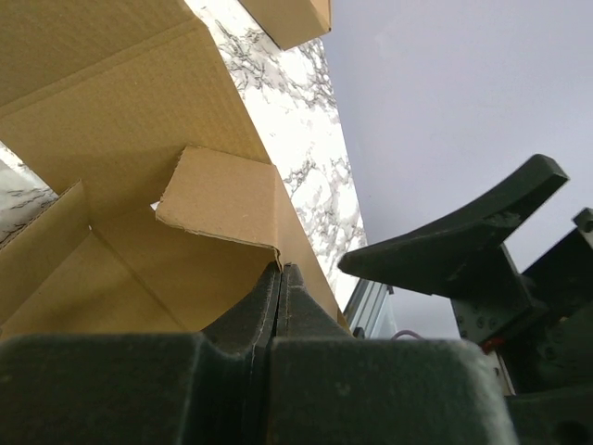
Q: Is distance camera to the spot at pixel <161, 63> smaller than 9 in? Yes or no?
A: Yes
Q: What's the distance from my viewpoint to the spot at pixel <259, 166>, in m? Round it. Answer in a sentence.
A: From the viewpoint of this photo, the spot at pixel <259, 166> is 0.15 m away.
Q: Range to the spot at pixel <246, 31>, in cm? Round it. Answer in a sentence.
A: The spot at pixel <246, 31> sits 36 cm from the camera.
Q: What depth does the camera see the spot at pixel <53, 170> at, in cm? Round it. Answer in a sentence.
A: Looking through the camera, the spot at pixel <53, 170> is about 14 cm away.
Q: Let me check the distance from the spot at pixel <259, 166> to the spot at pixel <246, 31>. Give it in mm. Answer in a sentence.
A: The distance from the spot at pixel <259, 166> to the spot at pixel <246, 31> is 272 mm.
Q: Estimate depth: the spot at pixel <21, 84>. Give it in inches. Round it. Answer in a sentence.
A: The depth of the spot at pixel <21, 84> is 5 in.
